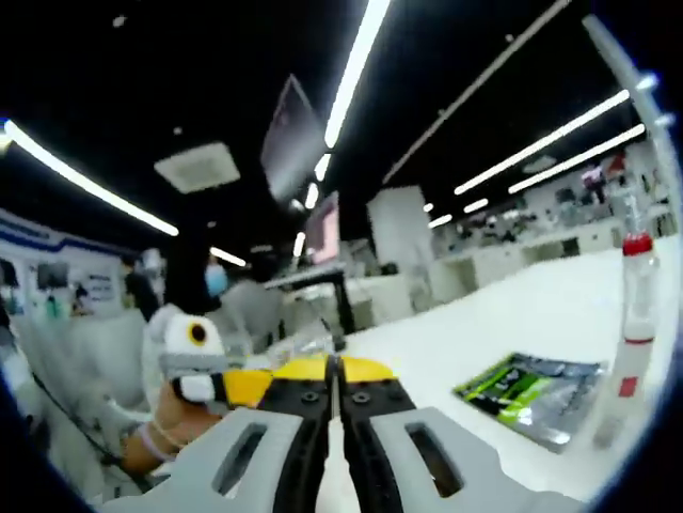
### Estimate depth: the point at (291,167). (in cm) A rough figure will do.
Depth: 83cm.

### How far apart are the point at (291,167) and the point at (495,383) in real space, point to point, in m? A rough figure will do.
Approximately 0.89m.

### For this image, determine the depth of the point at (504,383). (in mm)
Approximately 165mm.

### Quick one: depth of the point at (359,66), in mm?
1447mm, roughly.

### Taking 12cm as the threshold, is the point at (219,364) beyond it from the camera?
yes

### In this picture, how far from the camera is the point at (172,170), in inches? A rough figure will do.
Estimated at 83in.

